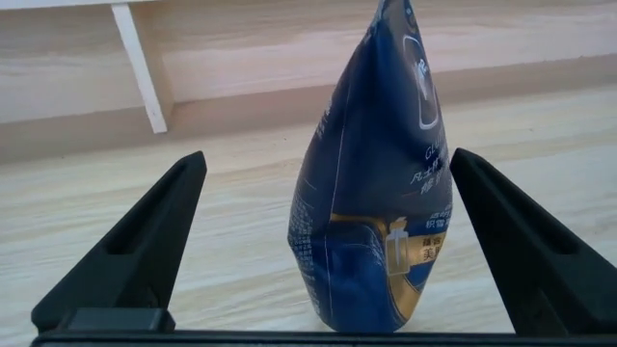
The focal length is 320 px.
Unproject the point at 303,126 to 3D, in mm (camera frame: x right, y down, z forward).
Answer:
(-3, -64, 407)

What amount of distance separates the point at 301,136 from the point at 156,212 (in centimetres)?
30.7

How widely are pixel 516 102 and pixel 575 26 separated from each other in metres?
0.223

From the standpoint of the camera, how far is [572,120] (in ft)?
1.349

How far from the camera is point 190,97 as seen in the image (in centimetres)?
48.3

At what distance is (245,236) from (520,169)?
293 mm

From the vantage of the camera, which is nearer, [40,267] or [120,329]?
[120,329]

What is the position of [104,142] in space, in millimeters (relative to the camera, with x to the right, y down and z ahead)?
(-255, -44, 403)

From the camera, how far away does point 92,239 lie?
0.269 metres

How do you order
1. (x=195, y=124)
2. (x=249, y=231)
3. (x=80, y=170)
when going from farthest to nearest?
(x=195, y=124), (x=80, y=170), (x=249, y=231)

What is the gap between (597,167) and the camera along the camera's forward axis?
1.091ft

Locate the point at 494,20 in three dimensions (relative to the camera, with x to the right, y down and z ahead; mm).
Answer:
(297, -245, 489)

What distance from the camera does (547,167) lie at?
0.334m

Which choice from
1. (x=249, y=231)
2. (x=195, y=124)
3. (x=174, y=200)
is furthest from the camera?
(x=195, y=124)

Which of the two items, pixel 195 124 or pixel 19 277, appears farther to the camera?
pixel 195 124

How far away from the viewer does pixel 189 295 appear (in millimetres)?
226

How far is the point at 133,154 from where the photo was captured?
374 millimetres

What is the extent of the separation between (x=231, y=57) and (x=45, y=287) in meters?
0.350

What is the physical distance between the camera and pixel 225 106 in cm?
46.2

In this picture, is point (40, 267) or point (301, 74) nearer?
point (40, 267)

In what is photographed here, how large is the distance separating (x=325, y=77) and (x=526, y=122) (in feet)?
0.940

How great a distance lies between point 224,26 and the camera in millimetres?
432

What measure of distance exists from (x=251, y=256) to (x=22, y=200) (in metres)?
0.249
